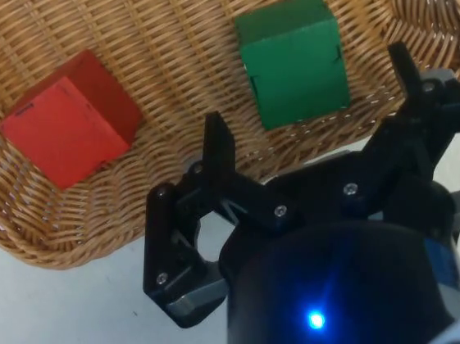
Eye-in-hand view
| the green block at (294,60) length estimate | 7.0 cm. |
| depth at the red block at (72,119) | 25.8 cm. |
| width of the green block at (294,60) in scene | 4.8 cm. |
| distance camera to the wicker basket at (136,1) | 28.6 cm. |
